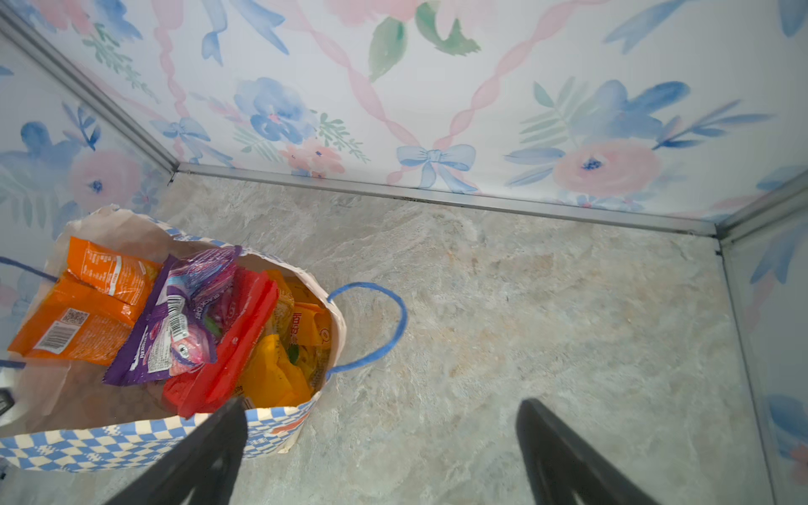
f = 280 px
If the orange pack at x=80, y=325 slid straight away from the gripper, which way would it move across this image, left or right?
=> Left.
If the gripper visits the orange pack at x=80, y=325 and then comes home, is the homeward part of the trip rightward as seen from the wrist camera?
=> Yes.
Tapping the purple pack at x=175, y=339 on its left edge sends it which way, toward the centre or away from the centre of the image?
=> Toward the centre.
